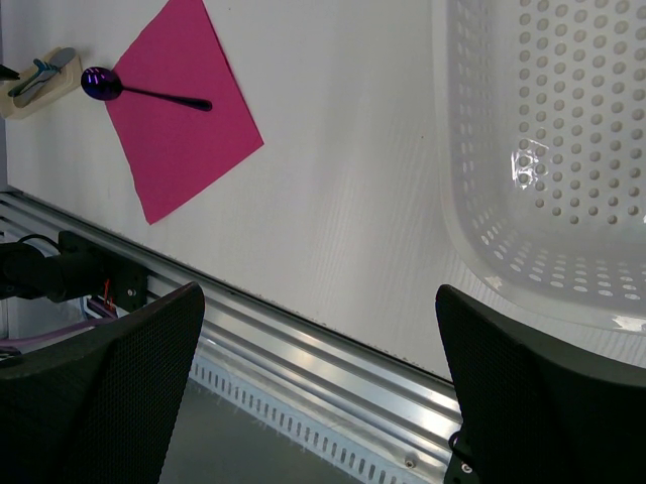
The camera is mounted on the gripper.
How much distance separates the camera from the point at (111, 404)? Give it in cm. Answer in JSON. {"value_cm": 8.5}
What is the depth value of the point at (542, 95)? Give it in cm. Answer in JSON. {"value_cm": 26.7}
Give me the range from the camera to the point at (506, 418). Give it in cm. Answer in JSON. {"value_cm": 9.1}
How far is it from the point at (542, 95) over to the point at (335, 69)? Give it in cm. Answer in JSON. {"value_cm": 16.6}
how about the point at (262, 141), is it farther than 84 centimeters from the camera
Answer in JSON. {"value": false}
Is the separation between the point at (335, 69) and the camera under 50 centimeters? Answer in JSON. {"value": true}
